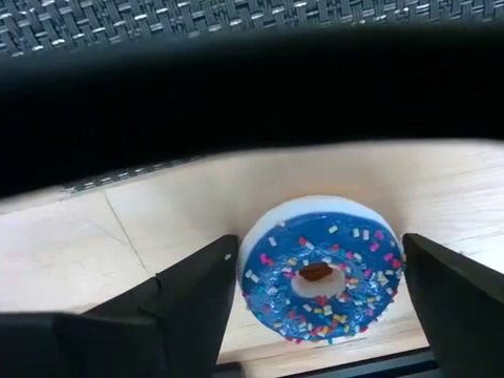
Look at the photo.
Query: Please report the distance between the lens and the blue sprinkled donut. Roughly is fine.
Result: 4 inches
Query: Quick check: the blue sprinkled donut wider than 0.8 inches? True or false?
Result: true
